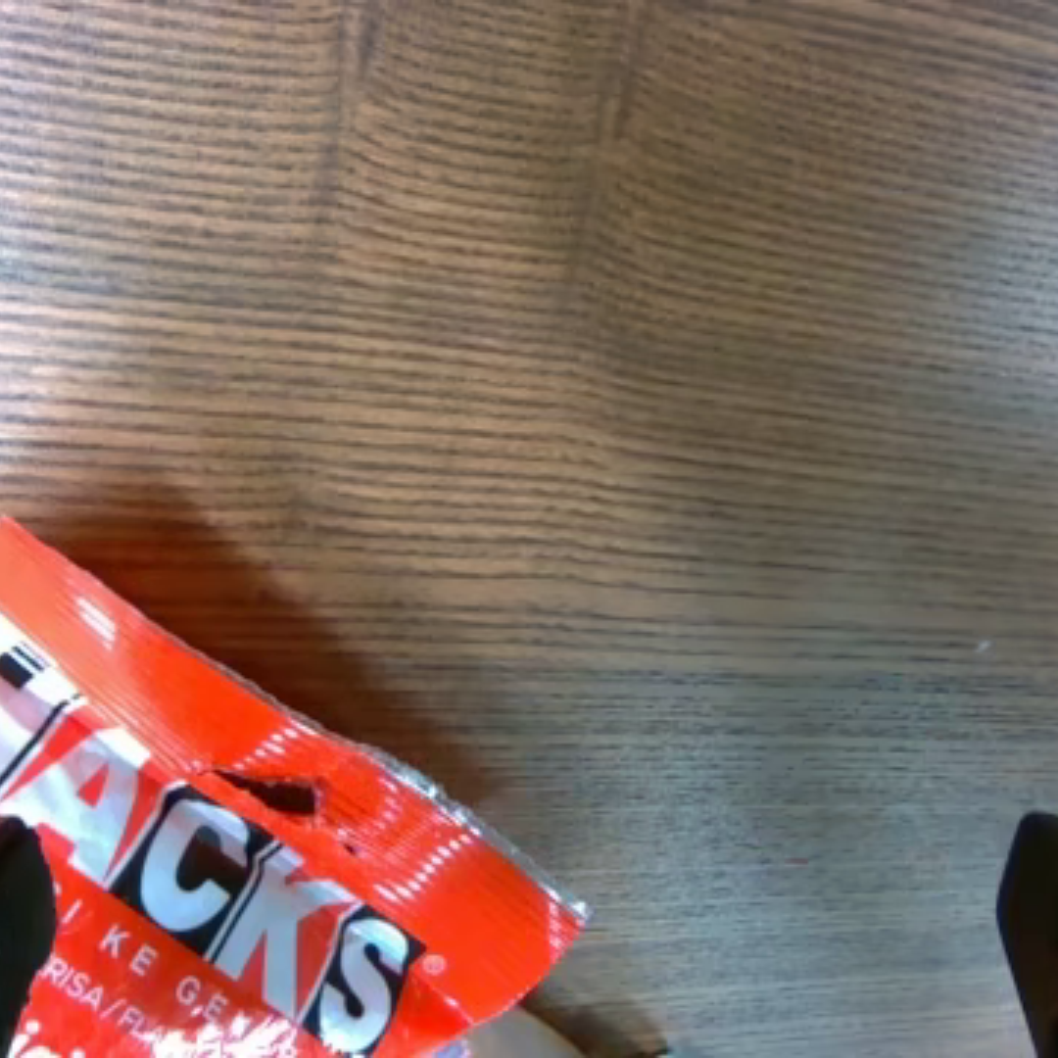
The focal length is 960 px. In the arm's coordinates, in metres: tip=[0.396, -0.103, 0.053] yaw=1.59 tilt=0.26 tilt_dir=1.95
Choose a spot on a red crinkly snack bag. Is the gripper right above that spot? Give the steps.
Red crinkly snack bag: at (333, 927)
Where the gripper would land: (423, 599)
Error right in the image: about -0.018 m
Error up in the image: about -0.044 m
Image right, in the arm's axes = (cos(yaw), sin(yaw)) = (cos(1.59), sin(1.59)) = (-0.019, 1.000)
Image up, in the arm's axes = (-sin(yaw), cos(yaw)) = (-1.000, -0.019)
Move = error right * image right + error up * image up = -0.018 * (-0.019, 1.000) + (-0.044) * (-1.000, -0.019) = (0.044, -0.017) m
New position = tip + move = (0.396, -0.103) + (0.044, -0.017) = (0.440, -0.120) m
Length of the move = sqrt(0.044^2 + (-0.017)^2) = 0.047 m
Lined up (within 0.02 m)? 0.047 >= 0.02, so no
